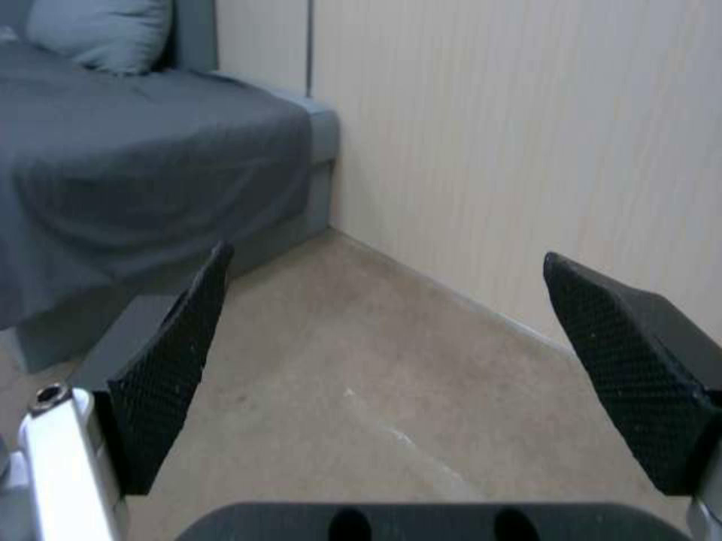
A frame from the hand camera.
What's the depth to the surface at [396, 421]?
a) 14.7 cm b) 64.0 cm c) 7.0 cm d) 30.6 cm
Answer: b
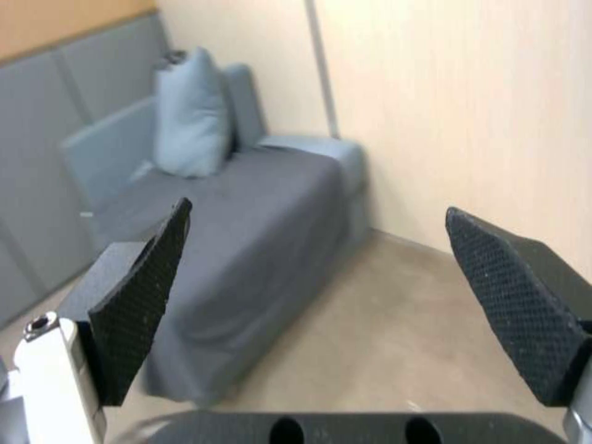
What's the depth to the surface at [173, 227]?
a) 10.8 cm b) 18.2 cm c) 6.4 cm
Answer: a
